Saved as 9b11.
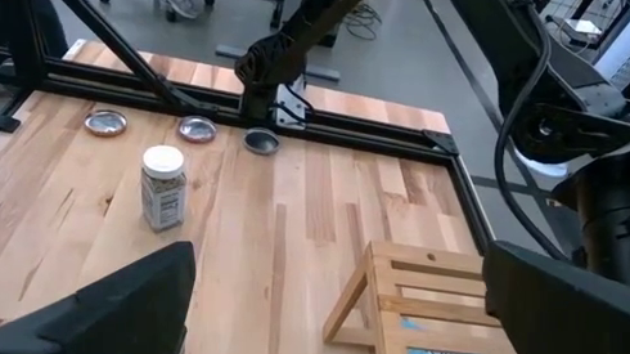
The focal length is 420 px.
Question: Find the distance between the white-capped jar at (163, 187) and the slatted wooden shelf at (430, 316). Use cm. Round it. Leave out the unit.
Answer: 31

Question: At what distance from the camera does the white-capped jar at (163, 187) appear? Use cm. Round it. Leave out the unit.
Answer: 47

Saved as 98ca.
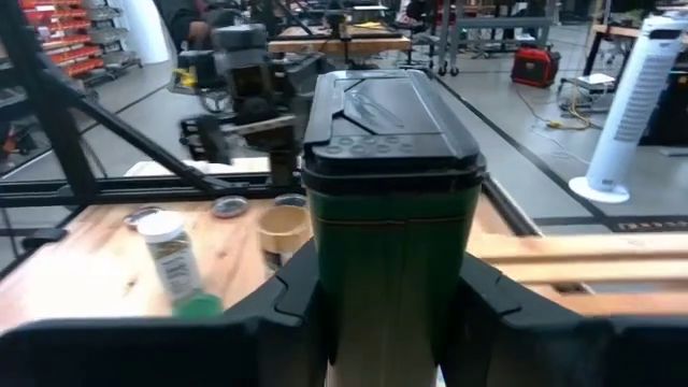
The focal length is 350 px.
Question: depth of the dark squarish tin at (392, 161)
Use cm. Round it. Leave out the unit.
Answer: 6

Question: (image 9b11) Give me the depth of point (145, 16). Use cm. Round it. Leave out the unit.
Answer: 245

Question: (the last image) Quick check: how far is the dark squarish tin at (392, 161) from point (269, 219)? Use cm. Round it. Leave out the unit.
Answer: 35

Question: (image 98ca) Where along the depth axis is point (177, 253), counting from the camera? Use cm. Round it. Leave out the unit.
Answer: 40

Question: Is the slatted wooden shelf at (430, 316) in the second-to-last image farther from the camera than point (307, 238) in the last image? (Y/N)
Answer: N.

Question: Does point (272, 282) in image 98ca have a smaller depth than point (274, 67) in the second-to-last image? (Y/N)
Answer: Y.

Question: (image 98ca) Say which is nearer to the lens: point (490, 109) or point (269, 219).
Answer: point (269, 219)

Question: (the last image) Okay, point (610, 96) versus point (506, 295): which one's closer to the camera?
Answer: point (506, 295)

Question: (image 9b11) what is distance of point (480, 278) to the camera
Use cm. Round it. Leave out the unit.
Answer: 37

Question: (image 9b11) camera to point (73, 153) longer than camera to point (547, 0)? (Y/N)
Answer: N.

